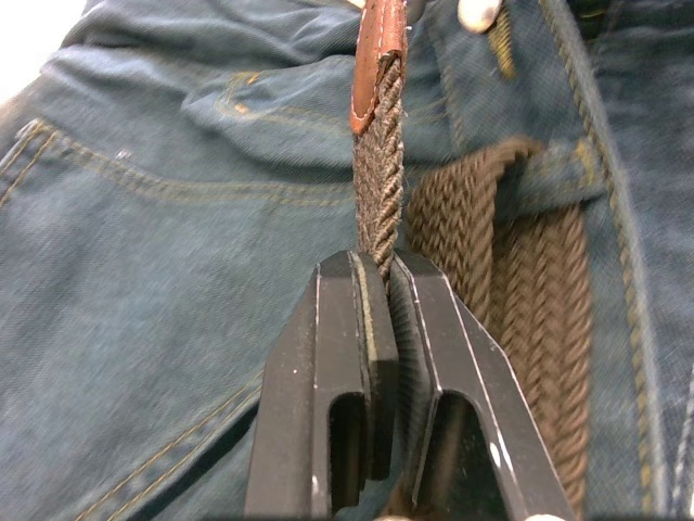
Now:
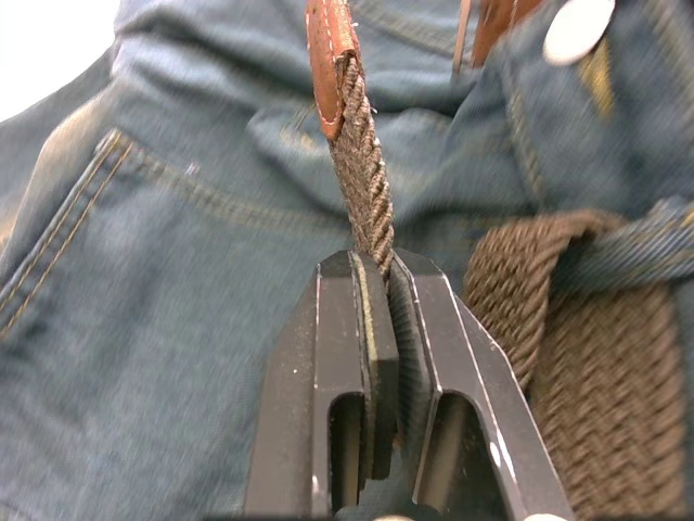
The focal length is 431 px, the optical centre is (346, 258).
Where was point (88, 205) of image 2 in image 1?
[8, 189]
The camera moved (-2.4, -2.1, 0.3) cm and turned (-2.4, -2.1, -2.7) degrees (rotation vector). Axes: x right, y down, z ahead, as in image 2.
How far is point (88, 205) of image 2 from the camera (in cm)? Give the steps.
Match in image 1: (8, 189)
Lens distortion: small
Without the rotation = (8, 189) rotated by (2.4, 2.1, 2.7) degrees = (34, 157)
Disparity in x = 34 − 88 = -54 px
Pixels from centre = 34 − 346 = -312 px
Depth = (focal length × move right − pixels from centre × move ahead) / disparity = (431 × (-2.4) − (-312) × 0.3) / (-54) = (-1034.4 − (-93.6)) / (-54) = -940.8 / (-54) = 17.4 cm
